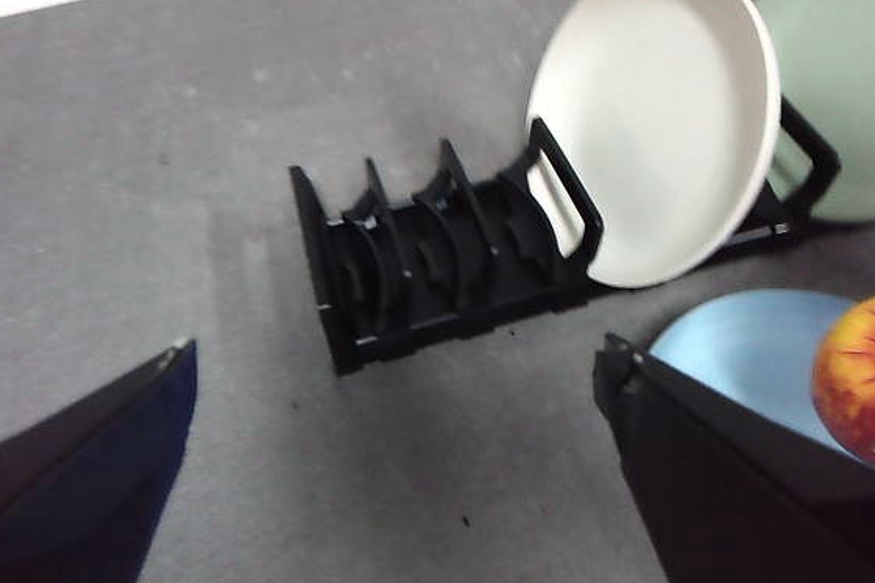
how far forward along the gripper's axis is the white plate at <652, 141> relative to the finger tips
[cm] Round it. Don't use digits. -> thirty-two centimetres
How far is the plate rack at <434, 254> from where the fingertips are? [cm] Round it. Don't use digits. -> thirty-six centimetres
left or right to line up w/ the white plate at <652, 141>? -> right
